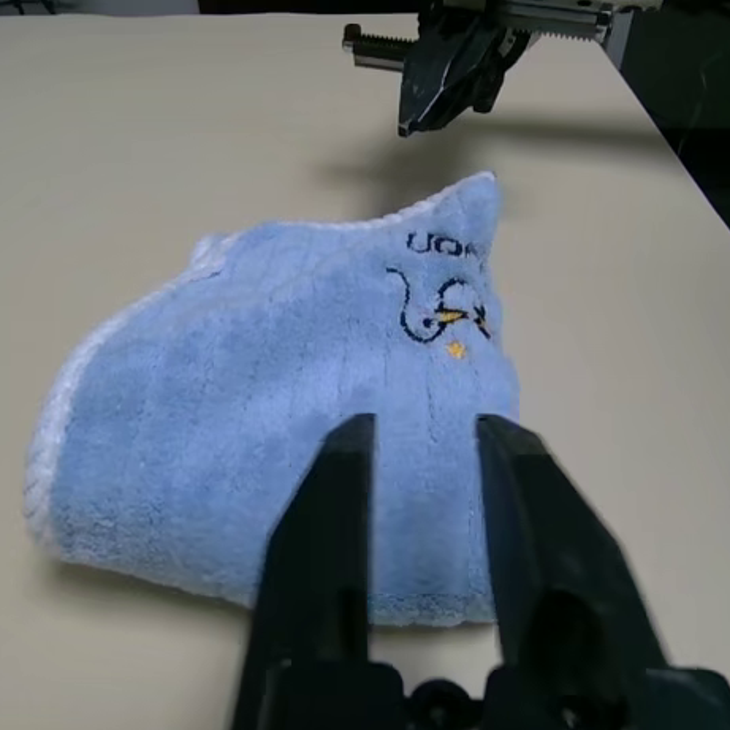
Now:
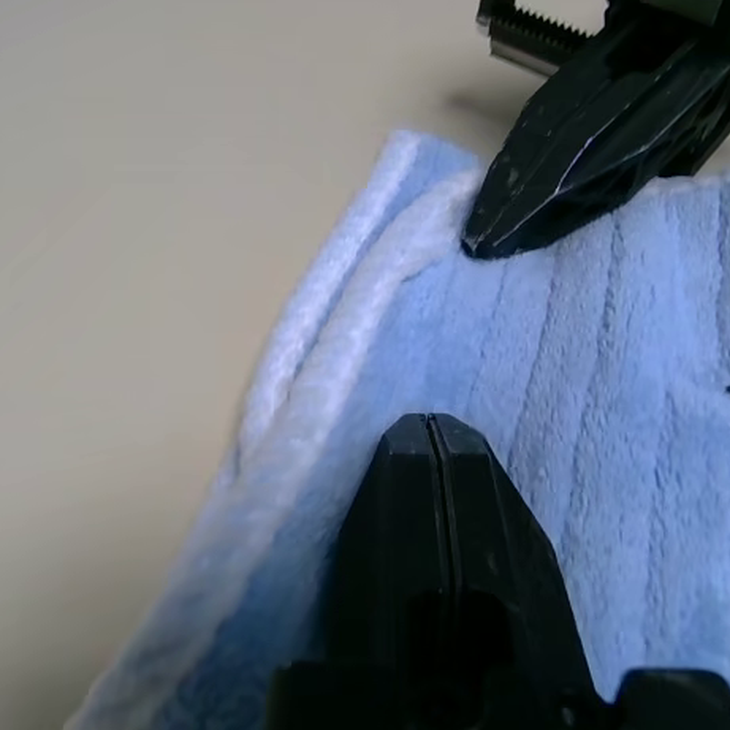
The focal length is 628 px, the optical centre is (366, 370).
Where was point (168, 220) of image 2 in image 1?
[54, 352]
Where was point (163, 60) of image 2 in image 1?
[38, 245]
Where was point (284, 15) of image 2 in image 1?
[127, 198]
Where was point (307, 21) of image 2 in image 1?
[146, 200]
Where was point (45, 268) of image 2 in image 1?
out of view
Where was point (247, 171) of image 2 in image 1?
[110, 310]
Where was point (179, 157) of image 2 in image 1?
[58, 309]
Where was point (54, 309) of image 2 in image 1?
out of view
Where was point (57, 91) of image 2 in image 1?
out of view
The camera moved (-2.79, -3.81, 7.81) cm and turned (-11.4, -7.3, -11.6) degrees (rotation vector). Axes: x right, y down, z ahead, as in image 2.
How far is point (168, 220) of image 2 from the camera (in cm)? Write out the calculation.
Match in image 1: (54, 352)
Lens distortion: small
Without the rotation = (54, 352) rotated by (11.4, 7.3, 11.6) degrees = (161, 175)
Disparity in y = 175 − 220 = -45 px
Pixels from centre = 175 − 370 = -195 px
Depth = (focal length × move down − pixels from centre × move ahead) ÷ disparity = (628 × (-3.81) − (-195) × 7.81) ÷ (-45) = (-2392.68 − (-1522.95)) ÷ (-45) = -869.73 ÷ (-45) = 19.3 cm
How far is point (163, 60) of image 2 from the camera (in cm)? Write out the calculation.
Match in image 1: (38, 245)
Lens distortion: small
Without the rotation = (38, 245) rotated by (11.4, 7.3, 11.6) degrees = (159, 61)
Disparity in x = 159 − 163 = -4 px, too small to triangulate
Depth by eye ≈ 25.0 cm
